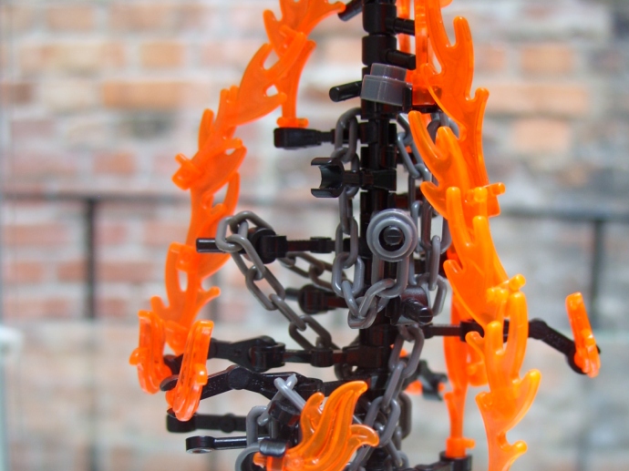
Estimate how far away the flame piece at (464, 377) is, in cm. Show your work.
Edge pixels: (452, 295), (452, 459)
Physical span ≈ 2.8 cm
Apparent span = 459 − 295 = 164 px
Focal length ≈ 1030 px
Distance = focal length × physical span ÷ apparent span = 1030 × 2.8 ÷ 164 = 17.6 cm
